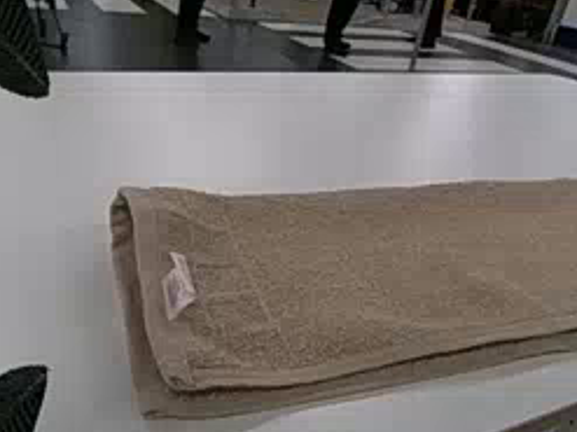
How far off is pixel (x=94, y=127) from whoever took this picture?
Answer:
roughly 46.5 cm
What's the distance to pixel (x=218, y=31) from the camera position?
Answer:
roughly 555.2 cm
How long would a straight line from pixel (x=412, y=129) to pixel (x=515, y=185) be?
Answer:
roughly 17.3 cm
Pixel (x=206, y=199) closer than 21 cm to the lens? Return a boolean.
Answer:
false
Give me the range from the camera to pixel (x=515, y=185).
Answer:
roughly 44.5 cm
